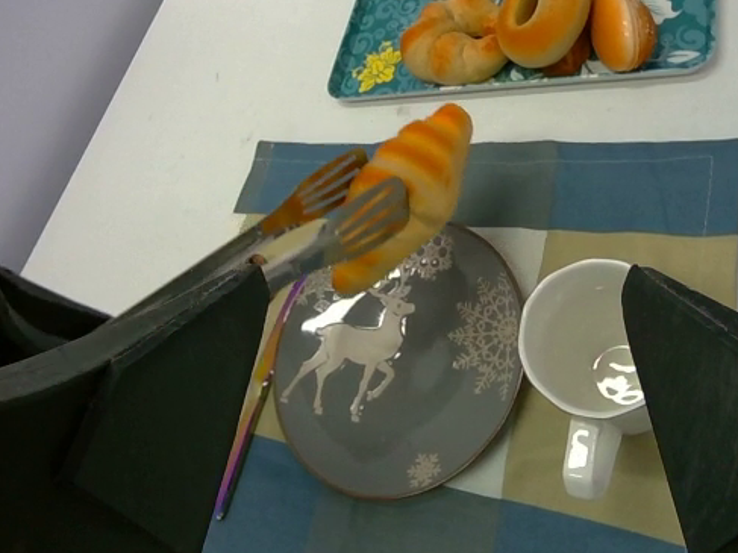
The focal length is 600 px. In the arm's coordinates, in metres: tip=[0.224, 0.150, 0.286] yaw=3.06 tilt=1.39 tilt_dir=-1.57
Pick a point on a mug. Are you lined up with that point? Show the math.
Mug: at (575, 352)
Spot straight below the gripper: (586, 405)
Error right in the image ~ -0.011 m
Error up in the image ~ 0.038 m
Image right, in the arm's axes = (cos(yaw), sin(yaw)) = (cos(3.06), sin(3.06)) = (-0.997, 0.082)
Image up, in the arm's axes = (-sin(yaw), cos(yaw)) = (-0.082, -0.997)
Move = error right * image right + error up * image up = -0.011 * (-0.997, 0.082) + 0.038 * (-0.082, -0.997) = (0.008, -0.039) m
Target = tip + move = (0.224, 0.150) + (0.008, -0.039) = (0.232, 0.111) m
Length of the move = sqrt(0.008**2 + (-0.039)**2) = 0.040 m
Lined up (within 0.02 m)? 0.040 >= 0.02, so no
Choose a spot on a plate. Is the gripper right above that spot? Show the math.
Plate: at (396, 378)
Spot straight below the gripper: (586, 405)
Error right in the image ~ -0.158 m
Error up in the image ~ 0.047 m
Image right, in the arm's axes = (cos(yaw), sin(yaw)) = (cos(3.06), sin(3.06)) = (-0.997, 0.082)
Image up, in the arm's axes = (-sin(yaw), cos(yaw)) = (-0.082, -0.997)
Move = error right * image right + error up * image up = -0.158 * (-0.997, 0.082) + 0.047 * (-0.082, -0.997) = (0.154, -0.060) m
Target = tip + move = (0.224, 0.150) + (0.154, -0.060) = (0.378, 0.090) m
Length of the move = sqrt(0.154**2 + (-0.060)**2) = 0.165 m
Lined up (within 0.02 m)? 0.165 >= 0.02, so no
